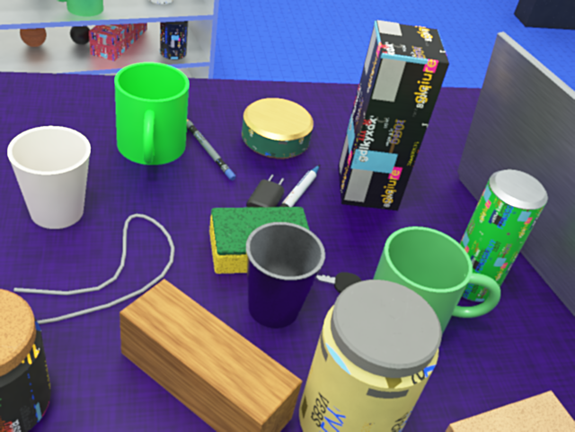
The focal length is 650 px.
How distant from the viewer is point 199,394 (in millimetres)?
500

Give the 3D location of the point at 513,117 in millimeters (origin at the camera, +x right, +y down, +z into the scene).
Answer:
(235, -102, 678)

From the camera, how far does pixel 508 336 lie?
63.1 centimetres

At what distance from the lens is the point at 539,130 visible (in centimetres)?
64.5

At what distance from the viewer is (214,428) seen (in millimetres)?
513

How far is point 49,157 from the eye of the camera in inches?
25.68

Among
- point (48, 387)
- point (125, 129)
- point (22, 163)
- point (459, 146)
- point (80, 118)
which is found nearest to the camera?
point (48, 387)

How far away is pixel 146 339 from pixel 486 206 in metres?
0.32

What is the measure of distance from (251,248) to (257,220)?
85 millimetres

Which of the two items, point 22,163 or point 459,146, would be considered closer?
point 22,163

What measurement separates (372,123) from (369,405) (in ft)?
1.03

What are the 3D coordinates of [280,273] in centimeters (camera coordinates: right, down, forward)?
(-0.6, 5.4, 61.6)

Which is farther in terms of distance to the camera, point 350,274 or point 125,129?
point 125,129

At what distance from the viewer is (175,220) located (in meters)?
0.68

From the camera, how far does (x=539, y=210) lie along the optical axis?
0.58 metres

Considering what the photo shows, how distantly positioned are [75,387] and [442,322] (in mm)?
319

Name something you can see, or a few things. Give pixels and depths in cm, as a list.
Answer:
- block (207,363): 49.2 cm
- jar (370,360): 42.2 cm
- pen (210,150): 76.3 cm
- charger (266,194): 70.6 cm

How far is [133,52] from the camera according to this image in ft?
5.87
